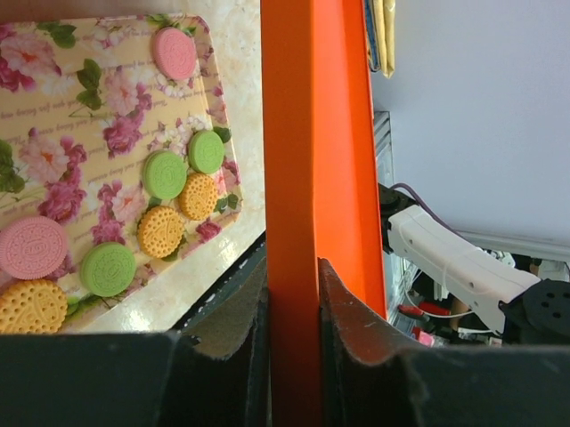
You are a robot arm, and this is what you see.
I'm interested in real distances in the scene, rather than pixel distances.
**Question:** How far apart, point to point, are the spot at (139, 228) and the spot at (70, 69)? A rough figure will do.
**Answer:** approximately 14 cm

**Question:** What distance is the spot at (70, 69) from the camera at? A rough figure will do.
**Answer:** approximately 28 cm

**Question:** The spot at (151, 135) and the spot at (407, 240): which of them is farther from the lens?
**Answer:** the spot at (407, 240)

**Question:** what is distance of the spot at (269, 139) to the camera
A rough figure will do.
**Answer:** approximately 11 cm

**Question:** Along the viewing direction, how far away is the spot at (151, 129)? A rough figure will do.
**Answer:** approximately 34 cm

